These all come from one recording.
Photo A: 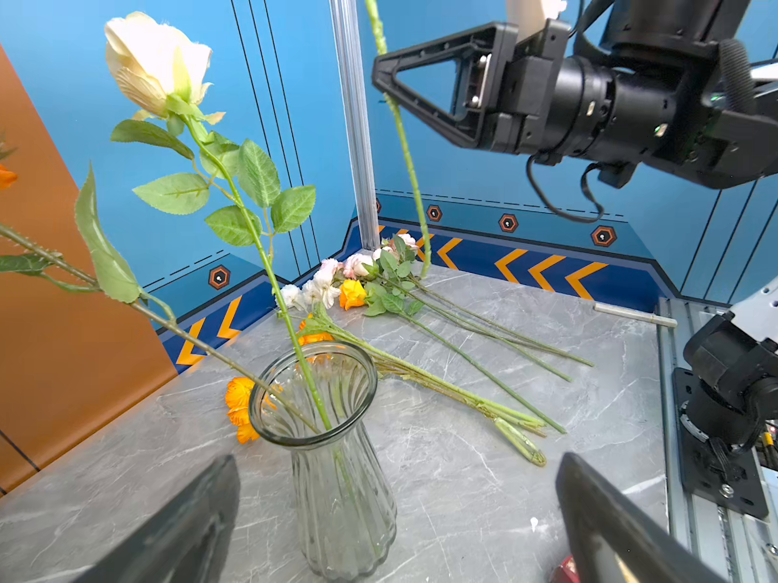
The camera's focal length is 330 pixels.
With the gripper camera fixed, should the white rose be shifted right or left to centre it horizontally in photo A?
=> Right
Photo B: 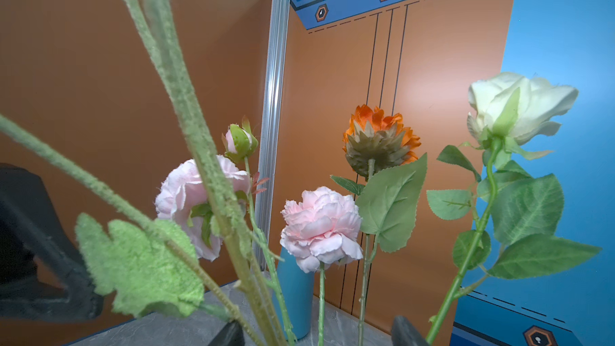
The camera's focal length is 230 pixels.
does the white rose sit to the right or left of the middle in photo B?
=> Right
